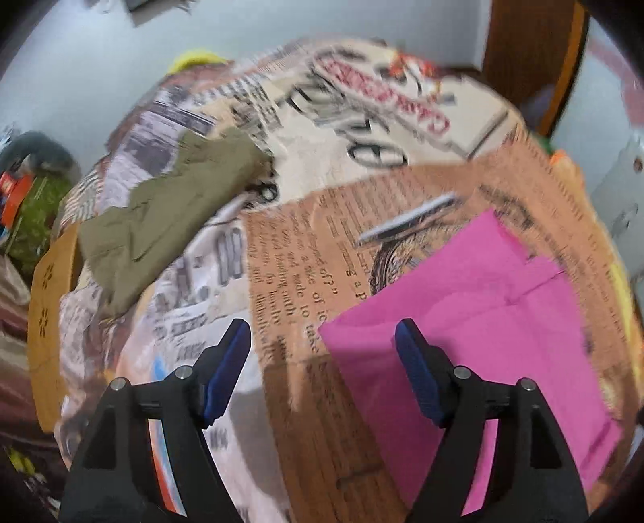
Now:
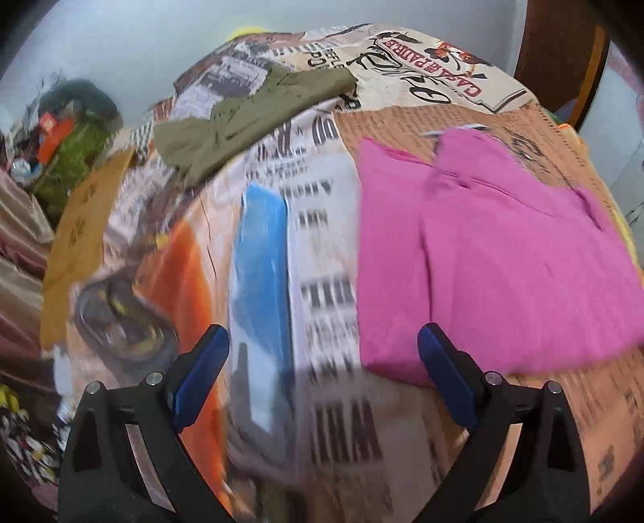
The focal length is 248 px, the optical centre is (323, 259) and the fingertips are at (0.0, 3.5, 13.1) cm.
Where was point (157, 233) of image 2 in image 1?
[102, 365]
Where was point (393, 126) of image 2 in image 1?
[321, 227]
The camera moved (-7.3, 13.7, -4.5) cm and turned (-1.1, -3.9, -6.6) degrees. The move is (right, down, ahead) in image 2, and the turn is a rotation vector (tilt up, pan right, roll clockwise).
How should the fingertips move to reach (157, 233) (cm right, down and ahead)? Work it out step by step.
In image 1: (102, 365)
Lens distortion: too large to triangulate
Depth by eye ≈ 26.6 cm
Right of the camera ≈ -21.4 cm
Down from the camera ≈ -3.4 cm
From the fingertips = (right, down, depth) − fingertips = (-21.4, -3.4, 26.6) − (0.0, 3.5, 13.1) = (-21.4, -6.9, 13.5) cm
Between the fingers? no
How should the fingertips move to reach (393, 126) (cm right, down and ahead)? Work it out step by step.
In image 1: (321, 227)
Lens distortion: too large to triangulate
Depth by eye ≈ 27.6 cm
Right of the camera ≈ 9.0 cm
Down from the camera ≈ -16.9 cm
From the fingertips = (right, down, depth) − fingertips = (9.0, -16.9, 27.6) − (0.0, 3.5, 13.1) = (9.0, -20.4, 14.5) cm
Between the fingers? no
